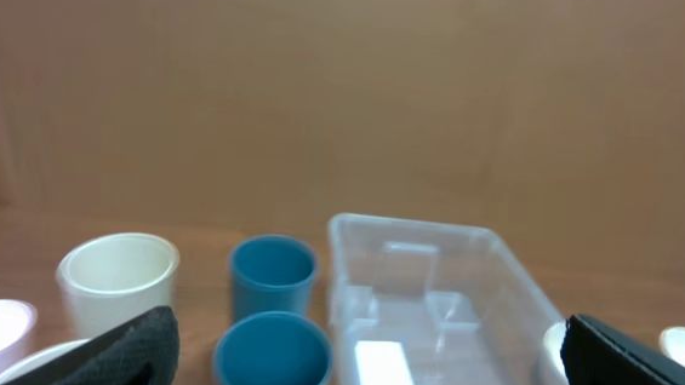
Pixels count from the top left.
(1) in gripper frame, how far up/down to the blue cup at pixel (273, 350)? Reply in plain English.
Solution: Shift 8.6 in down.
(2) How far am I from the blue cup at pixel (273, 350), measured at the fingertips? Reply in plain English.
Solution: I estimate 11.9 in.
